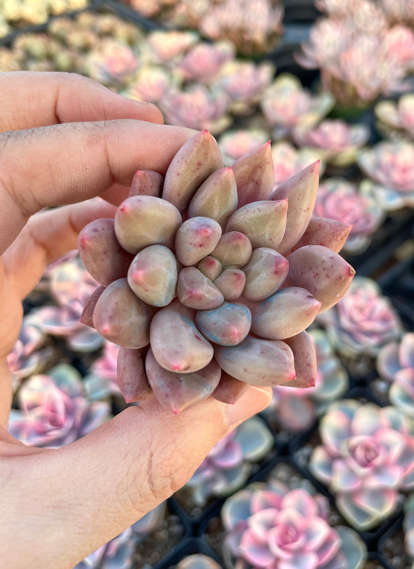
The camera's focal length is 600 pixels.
What's the grasp width for the succulent rosette @ <212, 276>? Tell me briefly.
About 6.9cm, judging by the image.
Give the depth of the succulent rosette @ <212, 276> relative to the camera. Tell me briefly.
Roughly 14.1cm.
